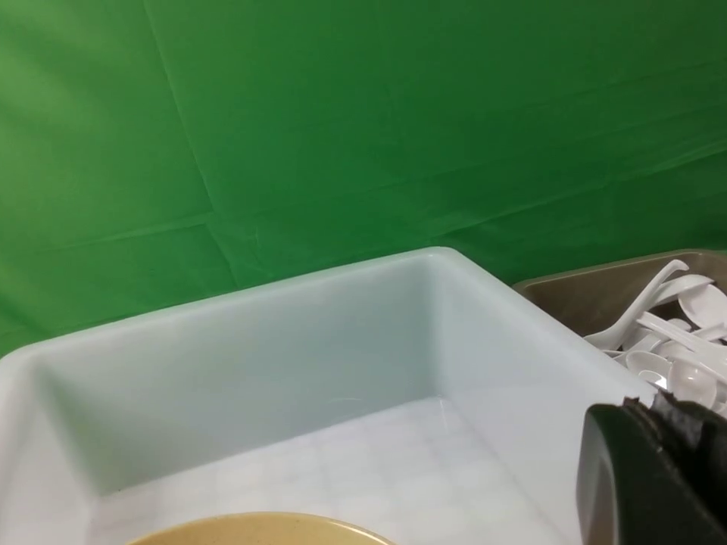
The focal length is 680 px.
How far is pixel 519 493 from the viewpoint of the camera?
51.6 cm

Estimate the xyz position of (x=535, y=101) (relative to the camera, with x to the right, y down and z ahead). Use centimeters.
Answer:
(15.7, -15.8, 62.7)

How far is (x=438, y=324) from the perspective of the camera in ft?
2.056

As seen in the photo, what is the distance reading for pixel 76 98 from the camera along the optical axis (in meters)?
0.530

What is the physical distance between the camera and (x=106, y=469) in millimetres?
594

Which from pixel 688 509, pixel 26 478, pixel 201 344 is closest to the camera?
pixel 688 509

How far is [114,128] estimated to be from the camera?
1.785 ft

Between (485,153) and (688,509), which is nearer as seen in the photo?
(688,509)

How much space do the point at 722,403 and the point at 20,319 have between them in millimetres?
591

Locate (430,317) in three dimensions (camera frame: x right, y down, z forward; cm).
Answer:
(6.2, 4.2, 62.9)

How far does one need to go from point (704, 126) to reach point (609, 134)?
0.108 metres

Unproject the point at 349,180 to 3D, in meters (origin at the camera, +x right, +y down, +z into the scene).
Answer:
(-0.012, -0.082, 0.609)

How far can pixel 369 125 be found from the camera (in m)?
0.595

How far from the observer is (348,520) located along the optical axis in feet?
1.705

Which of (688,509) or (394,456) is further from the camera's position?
(394,456)

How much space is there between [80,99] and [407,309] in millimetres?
318

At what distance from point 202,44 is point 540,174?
32.8 cm

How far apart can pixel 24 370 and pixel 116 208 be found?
0.144m

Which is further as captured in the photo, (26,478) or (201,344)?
(201,344)

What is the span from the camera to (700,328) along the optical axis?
67.1 cm

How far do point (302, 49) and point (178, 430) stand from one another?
1.115 feet

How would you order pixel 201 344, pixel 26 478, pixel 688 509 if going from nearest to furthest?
pixel 688 509
pixel 26 478
pixel 201 344

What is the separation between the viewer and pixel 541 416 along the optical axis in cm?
47.4
